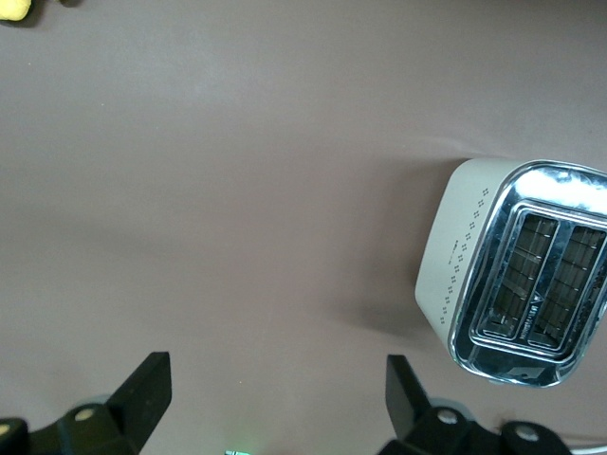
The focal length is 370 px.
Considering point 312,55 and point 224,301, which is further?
point 224,301

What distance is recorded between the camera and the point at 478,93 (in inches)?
20.41

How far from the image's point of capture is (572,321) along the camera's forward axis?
0.398m

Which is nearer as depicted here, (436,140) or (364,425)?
(436,140)

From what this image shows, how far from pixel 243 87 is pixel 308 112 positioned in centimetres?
10.1

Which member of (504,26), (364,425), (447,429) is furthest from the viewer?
(364,425)

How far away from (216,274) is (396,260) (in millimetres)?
285

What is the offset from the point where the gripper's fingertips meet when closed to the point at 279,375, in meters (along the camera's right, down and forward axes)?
(-0.034, 0.188, 0.455)

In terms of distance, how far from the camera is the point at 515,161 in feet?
1.329

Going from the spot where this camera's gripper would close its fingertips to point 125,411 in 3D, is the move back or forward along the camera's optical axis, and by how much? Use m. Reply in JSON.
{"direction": "back", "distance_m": 0.051}

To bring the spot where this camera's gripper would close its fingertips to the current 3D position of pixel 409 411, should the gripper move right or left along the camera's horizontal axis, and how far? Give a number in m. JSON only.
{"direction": "right", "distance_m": 0.043}

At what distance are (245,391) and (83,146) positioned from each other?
47.2cm

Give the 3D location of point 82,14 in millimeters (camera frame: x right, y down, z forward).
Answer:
(-318, -306, 518)

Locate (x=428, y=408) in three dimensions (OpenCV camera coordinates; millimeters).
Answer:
(38, 56, 114)

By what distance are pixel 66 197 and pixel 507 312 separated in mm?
639

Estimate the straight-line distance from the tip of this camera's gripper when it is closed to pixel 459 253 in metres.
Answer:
0.328

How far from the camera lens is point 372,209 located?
1.825 ft

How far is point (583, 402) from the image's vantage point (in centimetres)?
60.4

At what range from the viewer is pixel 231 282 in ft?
1.930

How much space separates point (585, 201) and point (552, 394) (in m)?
0.406

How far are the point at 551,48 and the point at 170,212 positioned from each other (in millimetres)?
599

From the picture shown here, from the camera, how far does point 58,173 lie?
0.563m

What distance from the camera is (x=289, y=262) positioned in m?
0.578

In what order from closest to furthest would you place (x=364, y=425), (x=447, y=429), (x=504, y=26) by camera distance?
(x=447, y=429) < (x=504, y=26) < (x=364, y=425)

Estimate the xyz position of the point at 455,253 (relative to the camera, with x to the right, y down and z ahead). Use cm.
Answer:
(17.9, 2.9, 43.8)

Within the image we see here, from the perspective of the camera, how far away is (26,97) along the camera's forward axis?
0.542 m

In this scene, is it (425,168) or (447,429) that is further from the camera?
(425,168)
